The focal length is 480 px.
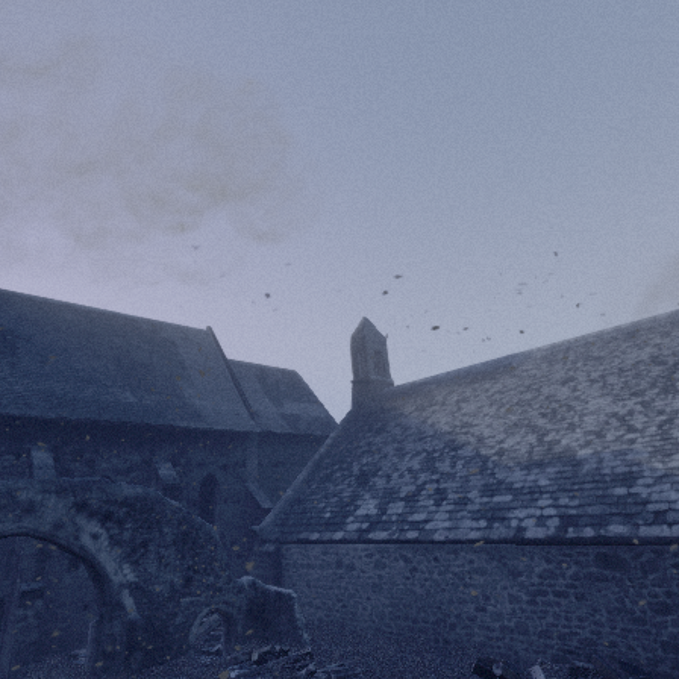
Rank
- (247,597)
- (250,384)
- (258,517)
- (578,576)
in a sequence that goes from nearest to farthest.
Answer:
(578,576) → (247,597) → (258,517) → (250,384)

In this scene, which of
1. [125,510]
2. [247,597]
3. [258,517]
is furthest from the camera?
[258,517]

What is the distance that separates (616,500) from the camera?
1181 cm

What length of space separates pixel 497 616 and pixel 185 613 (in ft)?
26.8

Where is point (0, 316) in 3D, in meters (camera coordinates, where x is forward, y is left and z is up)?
(18.89, 13.76, 0.97)

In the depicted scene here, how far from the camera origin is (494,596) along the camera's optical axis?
507 inches

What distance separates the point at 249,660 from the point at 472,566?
6358mm

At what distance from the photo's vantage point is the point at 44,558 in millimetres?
14502

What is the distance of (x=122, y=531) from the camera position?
13.2 metres

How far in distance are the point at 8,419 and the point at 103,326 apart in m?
7.19

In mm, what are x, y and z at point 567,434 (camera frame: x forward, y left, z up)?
(14545, -6468, -2642)

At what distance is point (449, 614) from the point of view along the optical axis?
537 inches

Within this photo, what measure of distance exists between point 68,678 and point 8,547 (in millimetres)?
4931

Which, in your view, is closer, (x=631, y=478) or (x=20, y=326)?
(x=631, y=478)

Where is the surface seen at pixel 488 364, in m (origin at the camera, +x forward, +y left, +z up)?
(20.97, -6.22, -0.98)

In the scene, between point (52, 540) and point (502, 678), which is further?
point (52, 540)

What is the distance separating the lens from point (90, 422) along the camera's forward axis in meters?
17.0

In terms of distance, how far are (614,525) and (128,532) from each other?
39.1 feet

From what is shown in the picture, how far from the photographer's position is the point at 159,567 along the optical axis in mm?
13596

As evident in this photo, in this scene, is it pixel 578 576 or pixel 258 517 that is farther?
pixel 258 517

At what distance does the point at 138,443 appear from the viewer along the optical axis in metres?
18.6

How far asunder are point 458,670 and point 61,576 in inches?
483

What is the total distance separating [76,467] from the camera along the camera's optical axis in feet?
55.2
